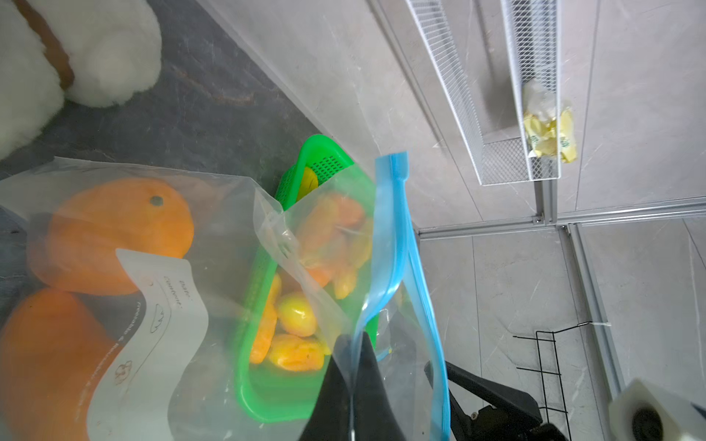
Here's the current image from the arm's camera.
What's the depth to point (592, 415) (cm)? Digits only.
60

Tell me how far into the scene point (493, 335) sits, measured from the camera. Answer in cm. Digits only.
78

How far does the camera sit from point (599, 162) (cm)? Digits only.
57

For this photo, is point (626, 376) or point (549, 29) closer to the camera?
point (549, 29)

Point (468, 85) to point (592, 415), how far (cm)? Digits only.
79

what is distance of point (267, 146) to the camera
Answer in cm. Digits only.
44

